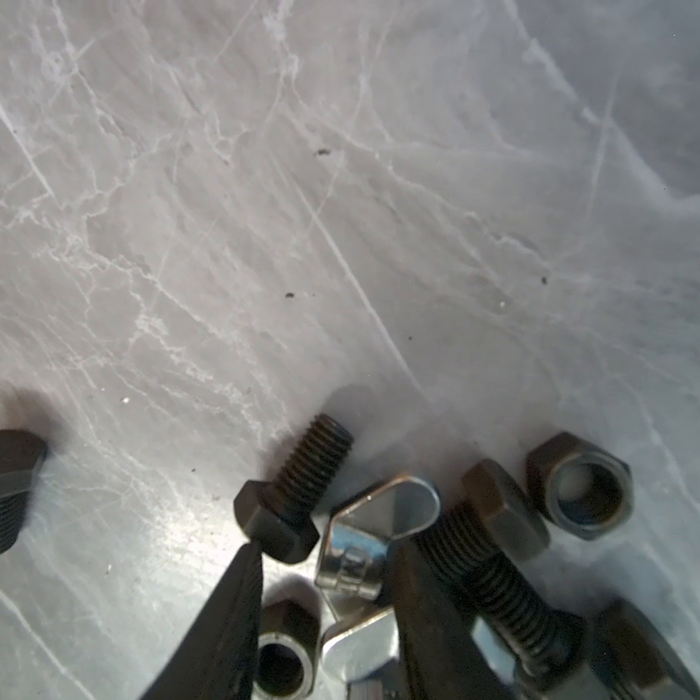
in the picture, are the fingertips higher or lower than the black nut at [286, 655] Higher
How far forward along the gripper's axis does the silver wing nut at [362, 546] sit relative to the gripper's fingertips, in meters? 0.007 m
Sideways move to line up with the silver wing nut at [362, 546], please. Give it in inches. Right: 0.4 in
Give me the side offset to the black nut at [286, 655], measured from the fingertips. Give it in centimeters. Left: 1.1 cm
